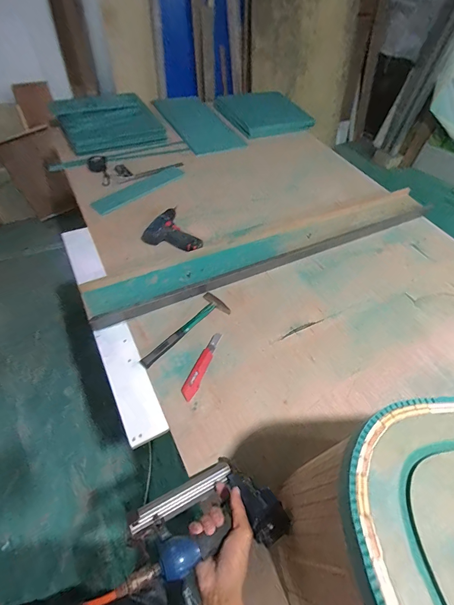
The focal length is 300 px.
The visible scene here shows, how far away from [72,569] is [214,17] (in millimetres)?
2828

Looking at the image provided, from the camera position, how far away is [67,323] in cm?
170.5

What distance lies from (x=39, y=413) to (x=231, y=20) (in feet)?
8.218

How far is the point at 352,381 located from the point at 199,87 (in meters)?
2.217

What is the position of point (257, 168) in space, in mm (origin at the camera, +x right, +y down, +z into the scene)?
(133, -577, 1299)

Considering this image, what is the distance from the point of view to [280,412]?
0.701 metres

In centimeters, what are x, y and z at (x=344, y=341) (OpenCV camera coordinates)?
(32.4, 10.7, 83.4)

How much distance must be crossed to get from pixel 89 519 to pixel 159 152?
1.552m

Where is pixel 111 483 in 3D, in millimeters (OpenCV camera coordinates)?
(-480, 757, 1262)

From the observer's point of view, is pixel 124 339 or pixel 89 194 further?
pixel 89 194

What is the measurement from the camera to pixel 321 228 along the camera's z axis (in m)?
1.080

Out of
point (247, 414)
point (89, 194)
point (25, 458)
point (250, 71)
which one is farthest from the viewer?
point (250, 71)

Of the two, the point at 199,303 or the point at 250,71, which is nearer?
the point at 199,303

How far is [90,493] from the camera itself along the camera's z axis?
1.244 metres

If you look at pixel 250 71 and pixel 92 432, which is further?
pixel 250 71

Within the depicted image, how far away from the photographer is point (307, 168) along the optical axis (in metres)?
1.284

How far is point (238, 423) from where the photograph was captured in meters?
0.675

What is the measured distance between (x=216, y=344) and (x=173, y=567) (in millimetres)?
443

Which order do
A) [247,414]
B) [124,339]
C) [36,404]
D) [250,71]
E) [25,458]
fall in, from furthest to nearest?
[250,71] → [36,404] → [25,458] → [124,339] → [247,414]

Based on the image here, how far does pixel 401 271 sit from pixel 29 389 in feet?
5.550

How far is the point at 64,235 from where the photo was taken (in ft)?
3.261

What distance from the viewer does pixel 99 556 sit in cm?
112.9

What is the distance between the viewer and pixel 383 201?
1.205 meters
